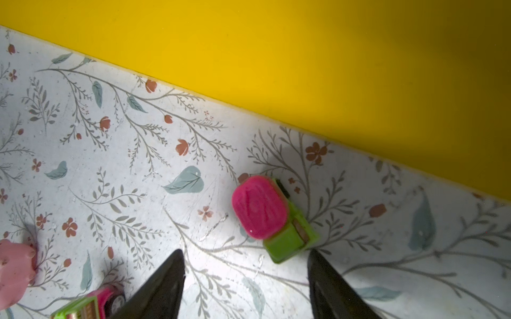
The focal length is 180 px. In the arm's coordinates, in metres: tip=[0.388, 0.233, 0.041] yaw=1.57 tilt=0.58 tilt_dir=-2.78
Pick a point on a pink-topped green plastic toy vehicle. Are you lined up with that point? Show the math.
Pink-topped green plastic toy vehicle: pixel (274, 222)
Where the gripper would land: (254, 236)
Gap right in the picture: about 0.016 m
Gap up in the picture: about 0.018 m
Picture right, in the arm's axes = (cos(yaw), sin(yaw)) = (cos(1.57), sin(1.57)) = (0.001, 1.000)
Picture up, in the arm's axes = (-sin(yaw), cos(yaw)) = (-1.000, 0.001)
Move = gap right * picture right + gap up * picture up = 0.016 * (0.001, 1.000) + 0.018 * (-1.000, 0.001) = (-0.018, 0.016) m
Goal = tip + move = (0.388, 0.233) + (-0.018, 0.016) = (0.370, 0.249) m
Length of the move = sqrt((-0.018)^2 + 0.016^2) = 0.024 m
Lined up (within 0.02 m)? 0.024 >= 0.02, so no
